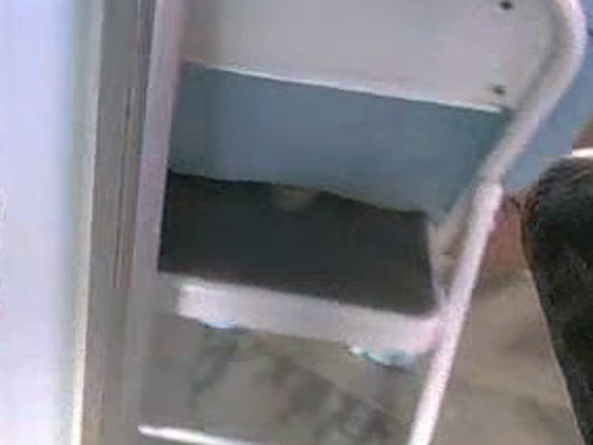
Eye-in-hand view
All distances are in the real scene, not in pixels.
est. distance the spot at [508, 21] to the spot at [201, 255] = 32.8 cm
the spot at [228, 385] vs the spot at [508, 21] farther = The spot at [228, 385]
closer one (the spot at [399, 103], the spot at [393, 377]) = The spot at [399, 103]
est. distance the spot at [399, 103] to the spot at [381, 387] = 58.1 cm
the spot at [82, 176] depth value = 49.7 cm
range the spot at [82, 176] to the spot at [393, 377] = 79.6 cm
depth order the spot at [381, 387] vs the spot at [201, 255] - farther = The spot at [381, 387]
